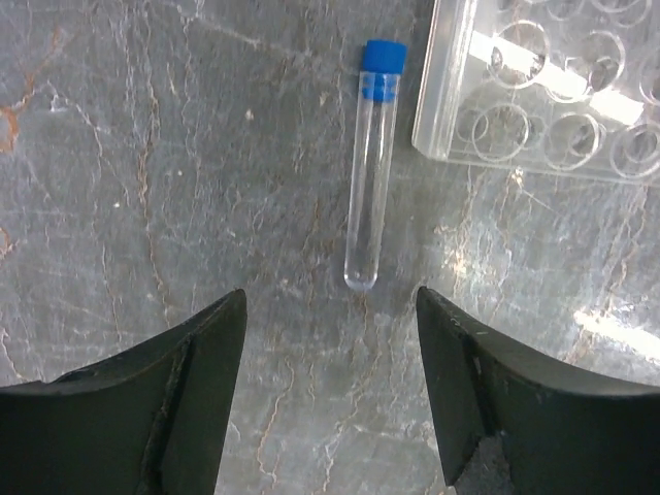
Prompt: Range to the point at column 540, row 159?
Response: 13.9 cm

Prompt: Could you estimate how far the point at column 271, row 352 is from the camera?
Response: 17.4 cm

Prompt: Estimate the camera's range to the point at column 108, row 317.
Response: 17.2 cm

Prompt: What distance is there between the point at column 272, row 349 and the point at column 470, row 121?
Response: 11.8 cm

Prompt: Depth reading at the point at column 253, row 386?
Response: 18.1 cm

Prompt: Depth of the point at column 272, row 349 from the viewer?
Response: 17.3 cm

